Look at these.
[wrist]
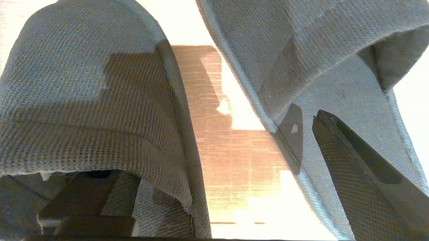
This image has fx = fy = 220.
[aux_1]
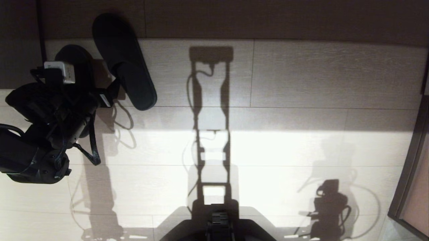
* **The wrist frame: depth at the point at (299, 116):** 0.167 metres
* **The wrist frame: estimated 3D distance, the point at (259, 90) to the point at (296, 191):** 0.082 metres
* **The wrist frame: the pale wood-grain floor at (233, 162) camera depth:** 0.171 metres
